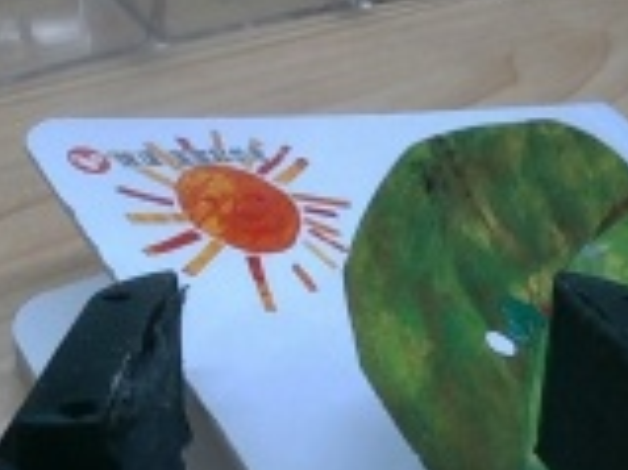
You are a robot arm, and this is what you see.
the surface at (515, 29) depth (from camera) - 308 millimetres.
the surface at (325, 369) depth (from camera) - 115 millimetres.
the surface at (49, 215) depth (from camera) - 196 millimetres.
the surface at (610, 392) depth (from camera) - 83 millimetres.
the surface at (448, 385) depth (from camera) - 123 millimetres.
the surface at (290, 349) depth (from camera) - 116 millimetres.
